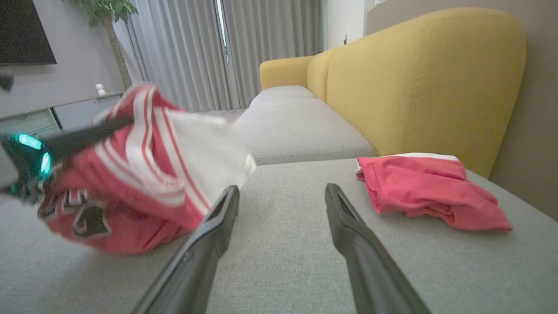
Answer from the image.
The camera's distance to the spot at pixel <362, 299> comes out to 6 cm.
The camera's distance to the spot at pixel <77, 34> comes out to 239 cm.
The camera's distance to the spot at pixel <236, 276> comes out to 22 cm.
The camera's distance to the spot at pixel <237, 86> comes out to 359 cm.
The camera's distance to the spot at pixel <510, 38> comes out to 46 cm.
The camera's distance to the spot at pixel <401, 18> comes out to 107 cm.
